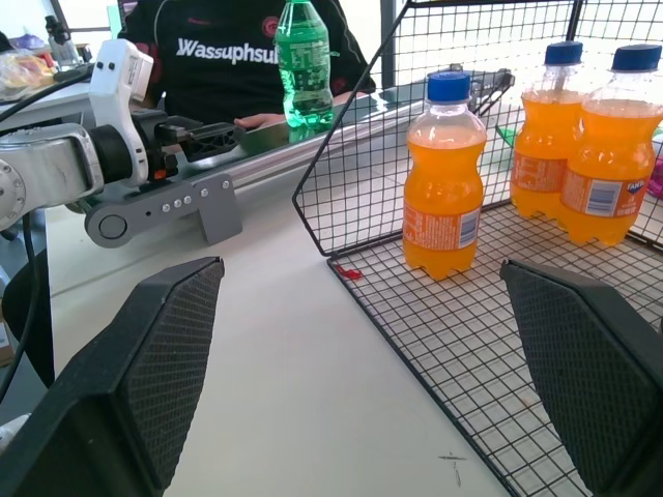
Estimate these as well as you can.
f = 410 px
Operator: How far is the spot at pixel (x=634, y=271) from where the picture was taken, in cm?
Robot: 32.7 centimeters.
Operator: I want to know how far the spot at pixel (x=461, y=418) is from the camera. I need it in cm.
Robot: 23.8 centimeters.
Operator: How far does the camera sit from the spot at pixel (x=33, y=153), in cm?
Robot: 29.8 centimeters.
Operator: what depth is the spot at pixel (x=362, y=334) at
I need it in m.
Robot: 0.301 meters.
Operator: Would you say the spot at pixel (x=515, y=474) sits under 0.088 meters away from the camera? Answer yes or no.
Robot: No.
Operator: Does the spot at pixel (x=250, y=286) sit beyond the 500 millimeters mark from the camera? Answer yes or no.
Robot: No.
